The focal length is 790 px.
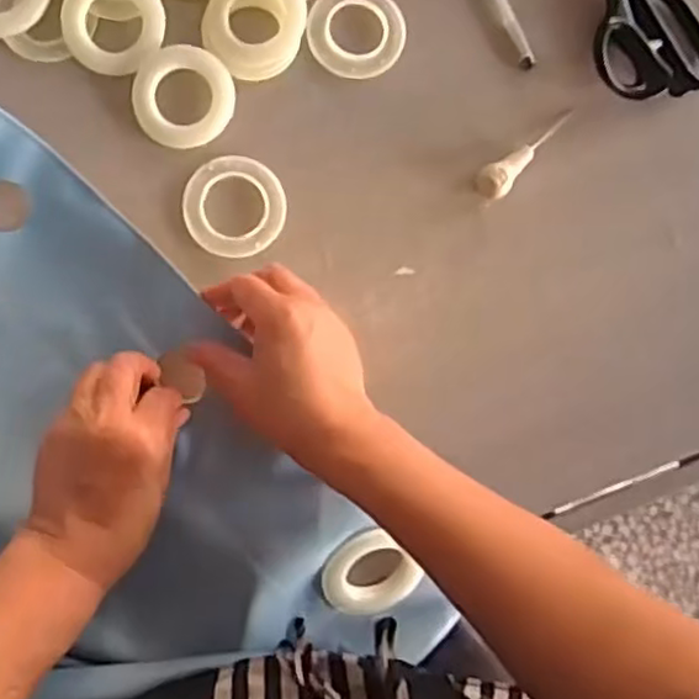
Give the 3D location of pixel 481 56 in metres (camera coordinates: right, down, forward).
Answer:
(0.096, -0.216, 0.575)

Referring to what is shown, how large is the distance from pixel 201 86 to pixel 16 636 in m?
0.355

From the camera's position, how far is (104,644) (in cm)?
49.4

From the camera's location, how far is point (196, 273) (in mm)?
530

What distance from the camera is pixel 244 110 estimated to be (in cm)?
53.5

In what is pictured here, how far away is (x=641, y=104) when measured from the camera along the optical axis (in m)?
0.588

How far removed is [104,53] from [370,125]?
0.639 feet

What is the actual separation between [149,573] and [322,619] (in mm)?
118

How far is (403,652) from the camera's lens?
556 millimetres

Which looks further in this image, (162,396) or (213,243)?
(213,243)

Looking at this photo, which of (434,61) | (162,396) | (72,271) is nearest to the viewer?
(162,396)

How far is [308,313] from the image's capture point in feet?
1.519

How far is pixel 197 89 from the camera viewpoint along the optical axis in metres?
0.527

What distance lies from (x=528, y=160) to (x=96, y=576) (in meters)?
0.390

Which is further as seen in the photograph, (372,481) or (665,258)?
(665,258)

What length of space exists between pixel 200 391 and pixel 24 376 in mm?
120

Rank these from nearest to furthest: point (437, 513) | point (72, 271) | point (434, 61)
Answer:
point (437, 513) → point (72, 271) → point (434, 61)

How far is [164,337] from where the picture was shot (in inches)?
20.34

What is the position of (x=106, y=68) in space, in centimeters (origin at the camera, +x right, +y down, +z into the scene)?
(-16.9, -19.6, 52.2)

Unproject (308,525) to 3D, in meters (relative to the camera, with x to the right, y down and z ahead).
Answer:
(-0.027, 0.107, 0.504)

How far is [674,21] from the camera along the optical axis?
0.583 metres

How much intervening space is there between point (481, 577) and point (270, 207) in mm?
271
